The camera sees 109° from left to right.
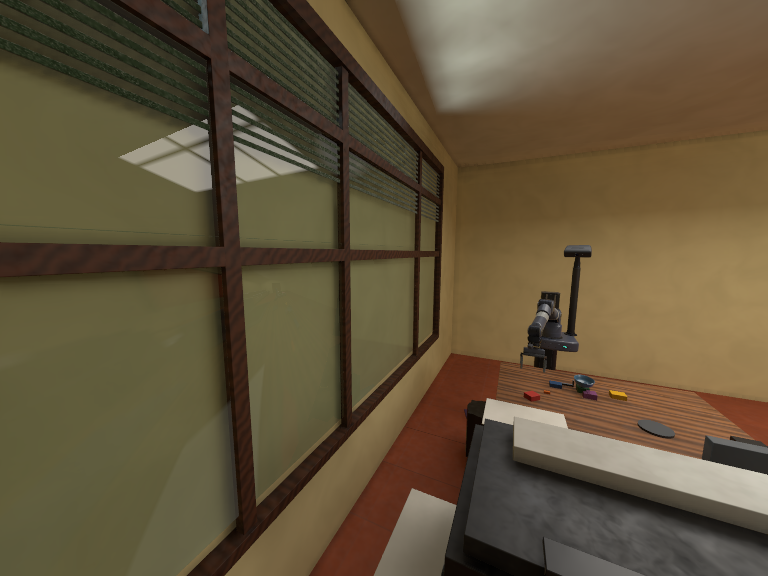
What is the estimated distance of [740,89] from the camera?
214.6 centimetres

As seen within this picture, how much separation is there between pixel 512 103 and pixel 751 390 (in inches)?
163.39

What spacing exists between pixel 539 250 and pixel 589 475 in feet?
12.302

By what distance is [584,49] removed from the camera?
173.1 cm

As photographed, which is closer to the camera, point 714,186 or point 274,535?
point 274,535

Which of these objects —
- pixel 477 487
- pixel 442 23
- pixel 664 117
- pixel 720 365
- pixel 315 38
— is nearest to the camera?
pixel 477 487

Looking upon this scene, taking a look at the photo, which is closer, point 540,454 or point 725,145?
point 540,454

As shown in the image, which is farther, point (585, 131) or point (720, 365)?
point (720, 365)

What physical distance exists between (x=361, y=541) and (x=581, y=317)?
366.3 centimetres

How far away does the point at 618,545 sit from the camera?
492mm

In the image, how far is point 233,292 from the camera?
876 mm

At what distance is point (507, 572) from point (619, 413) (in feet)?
5.039

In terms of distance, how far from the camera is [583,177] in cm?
353.3

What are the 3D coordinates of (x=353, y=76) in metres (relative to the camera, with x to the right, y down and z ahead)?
(-0.155, -1.074, 1.403)

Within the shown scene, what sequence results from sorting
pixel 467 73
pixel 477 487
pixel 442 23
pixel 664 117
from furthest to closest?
pixel 664 117 > pixel 467 73 > pixel 442 23 > pixel 477 487

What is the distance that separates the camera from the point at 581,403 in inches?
64.59

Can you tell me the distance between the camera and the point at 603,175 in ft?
11.304

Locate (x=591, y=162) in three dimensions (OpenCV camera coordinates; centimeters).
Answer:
(261.4, -158.1, 348.1)

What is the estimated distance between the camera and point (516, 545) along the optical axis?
49.1cm

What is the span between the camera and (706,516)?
54.5cm

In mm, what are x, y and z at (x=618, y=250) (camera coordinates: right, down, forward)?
(2942, -470, 3467)

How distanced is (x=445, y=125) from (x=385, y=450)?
3.055 metres

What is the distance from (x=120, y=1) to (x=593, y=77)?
2680 millimetres
